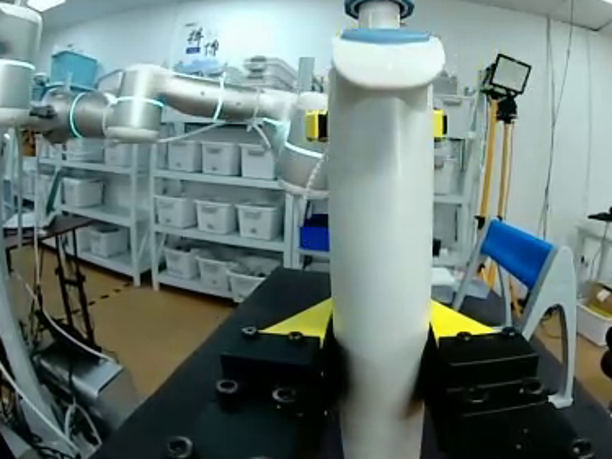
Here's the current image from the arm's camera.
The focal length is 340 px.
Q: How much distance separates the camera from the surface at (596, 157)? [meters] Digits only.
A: 2.20
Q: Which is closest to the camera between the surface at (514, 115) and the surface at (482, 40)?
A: surface at (514, 115)
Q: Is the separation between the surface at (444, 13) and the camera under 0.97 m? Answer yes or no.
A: No.
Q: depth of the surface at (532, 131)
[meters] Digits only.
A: 2.30
